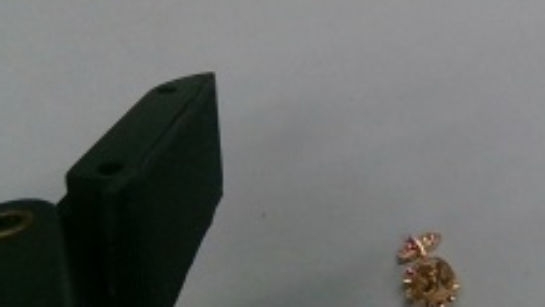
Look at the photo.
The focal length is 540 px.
what is distance of pixel (x=293, y=125) to the camera
Measure in cm. Round it. Answer in JSON.
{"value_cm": 17}
Tell me the distance between pixel (x=43, y=3) and pixel (x=409, y=63). Measure in cm. Round it. Answer in JSON.
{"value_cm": 13}
Camera distance of pixel (x=427, y=137) (cm)? Round it. Answer in JSON.
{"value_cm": 16}
Depth to pixel (x=43, y=3), please. Measure in cm. Round it. Answer in JSON.
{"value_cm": 19}
Compute the depth of pixel (x=276, y=263) in camera coordinates. Measure in cm. Round it. Answer in JSON.
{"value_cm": 15}
